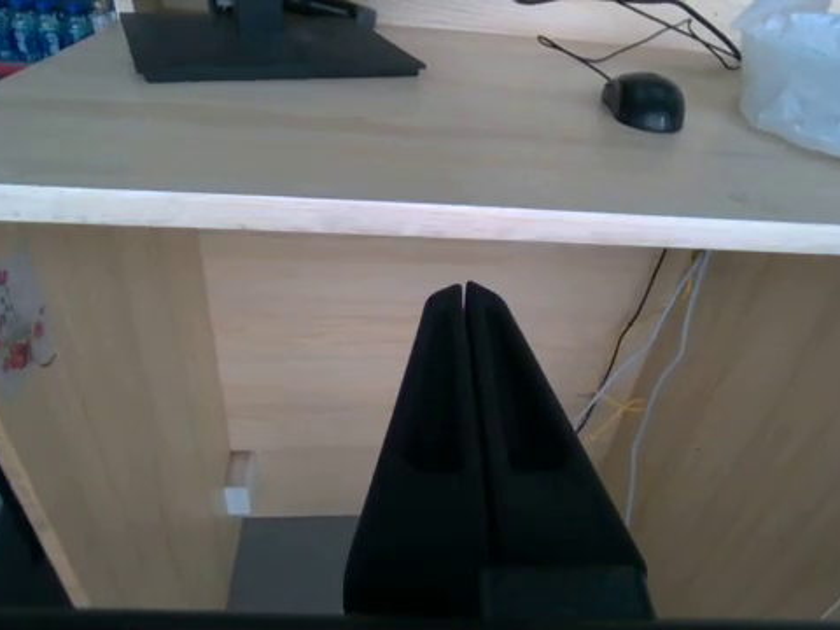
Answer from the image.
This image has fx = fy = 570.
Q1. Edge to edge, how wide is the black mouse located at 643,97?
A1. Roughly 0.057 meters

